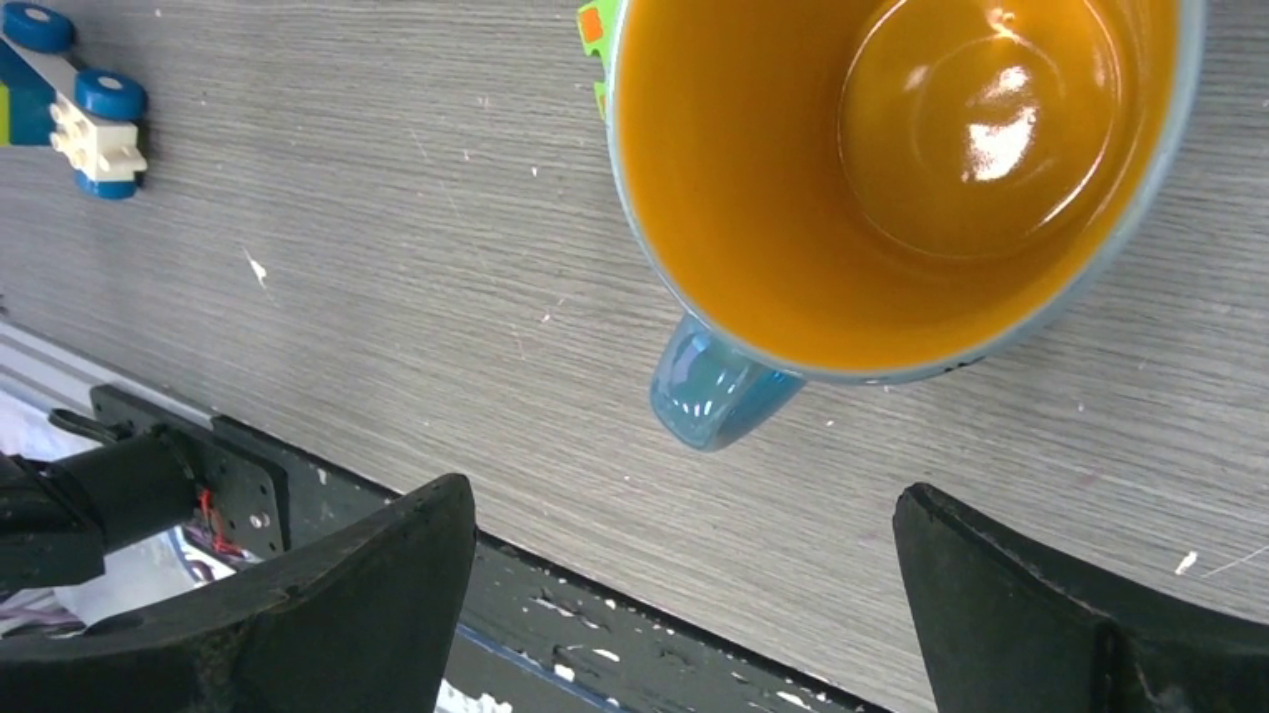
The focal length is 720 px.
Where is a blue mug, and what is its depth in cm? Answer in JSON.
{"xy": [895, 157], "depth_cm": 20.2}
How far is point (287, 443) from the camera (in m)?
0.418
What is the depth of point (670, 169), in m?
0.127
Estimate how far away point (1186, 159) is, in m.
0.178
